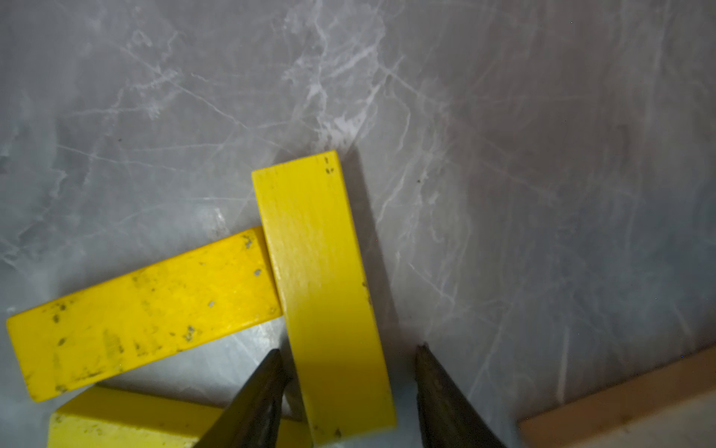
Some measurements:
**In the wrist view, how should the gripper be shifted to sit in line with the yellow plank located at (108, 417), in mm?**
Left 88 millimeters, down 12 millimeters.

**In the wrist view, how should the gripper be shifted to sit in line with the yellow block located at (302, 196), in mm?**
Left 17 millimeters, up 56 millimeters.

**How far should I advance the hand so its fingertips are level with the yellow block located at (302, 196), in mm?**
16 millimeters.

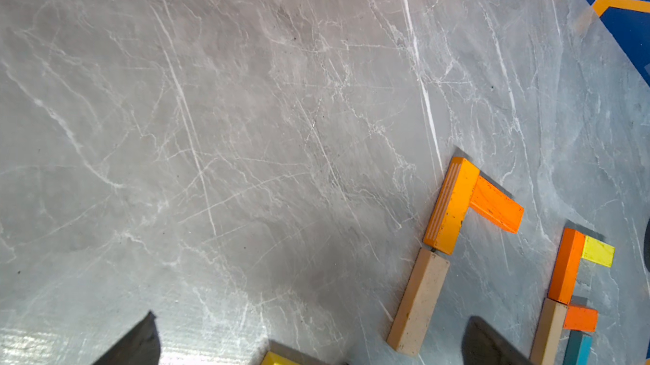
**How far should I advance the hand so its fingertips are level with the tan block located at (431, 267), in mm?**
161 millimeters.

